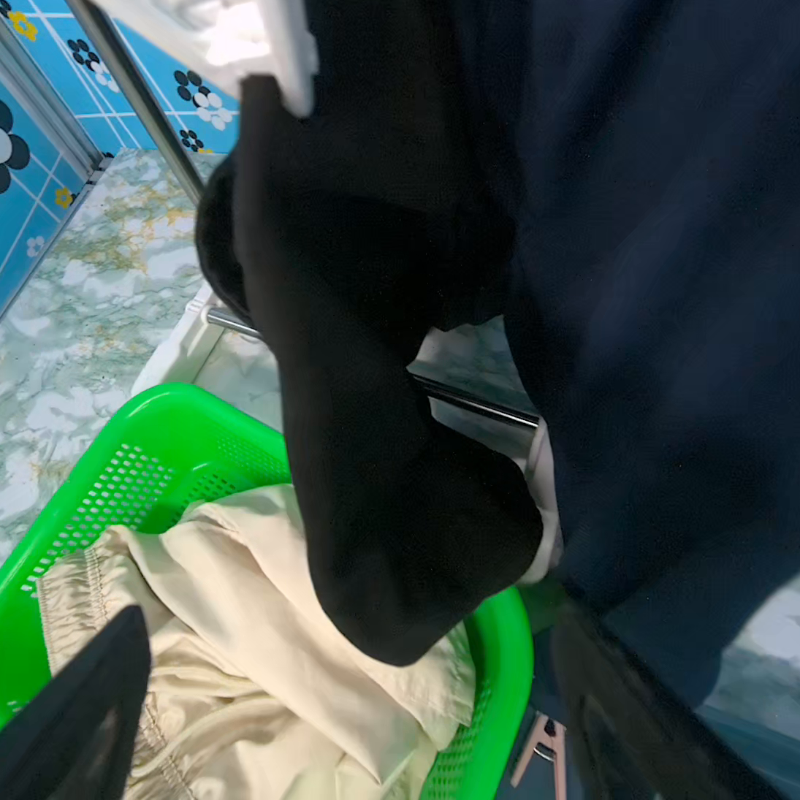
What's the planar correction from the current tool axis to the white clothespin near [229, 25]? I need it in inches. The gripper should go 0.8 inches to the left and 3.8 inches up.
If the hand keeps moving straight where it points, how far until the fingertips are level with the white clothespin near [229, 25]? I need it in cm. The white clothespin near [229, 25]: 3.5 centimetres.
